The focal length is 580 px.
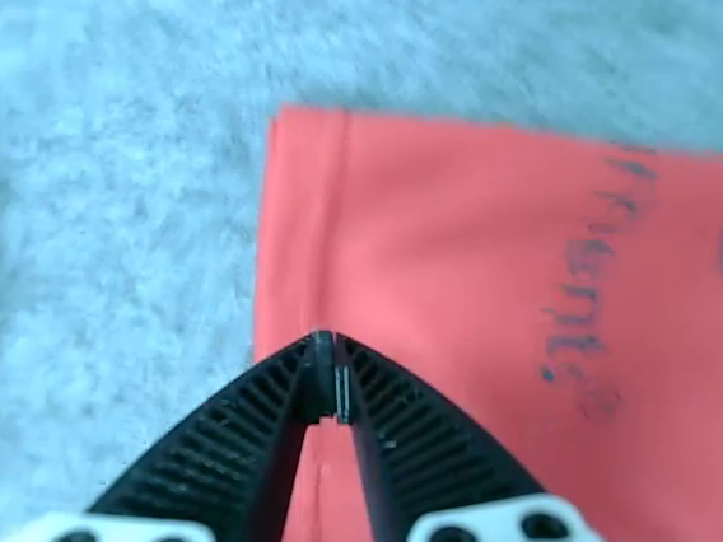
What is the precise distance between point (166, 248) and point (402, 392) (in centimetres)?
9.8

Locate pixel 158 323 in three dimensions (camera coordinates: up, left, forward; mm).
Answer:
(-16, 63, 179)

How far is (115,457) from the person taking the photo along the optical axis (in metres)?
0.191

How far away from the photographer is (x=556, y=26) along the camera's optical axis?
158 millimetres

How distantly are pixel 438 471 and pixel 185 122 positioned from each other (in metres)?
0.121

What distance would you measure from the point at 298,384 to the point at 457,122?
0.292 feet

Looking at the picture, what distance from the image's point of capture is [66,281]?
17.5 cm

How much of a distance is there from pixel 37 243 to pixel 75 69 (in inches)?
2.06

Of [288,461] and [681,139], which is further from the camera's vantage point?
[681,139]

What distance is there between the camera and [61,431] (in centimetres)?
18.9

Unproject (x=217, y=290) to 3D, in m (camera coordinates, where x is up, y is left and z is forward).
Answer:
(-0.006, 0.044, 0.176)

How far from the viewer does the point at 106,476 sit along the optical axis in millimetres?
193

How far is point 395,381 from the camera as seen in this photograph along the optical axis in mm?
111

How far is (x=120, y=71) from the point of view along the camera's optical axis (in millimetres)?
158

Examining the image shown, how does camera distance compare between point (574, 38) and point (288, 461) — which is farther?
point (574, 38)

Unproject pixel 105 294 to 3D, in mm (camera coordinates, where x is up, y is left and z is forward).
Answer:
(-7, 78, 177)

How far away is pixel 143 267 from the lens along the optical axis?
17.5 centimetres

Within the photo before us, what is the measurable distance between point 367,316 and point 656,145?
0.095m

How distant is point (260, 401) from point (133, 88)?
10.3 centimetres

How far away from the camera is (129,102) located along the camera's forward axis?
0.528 ft
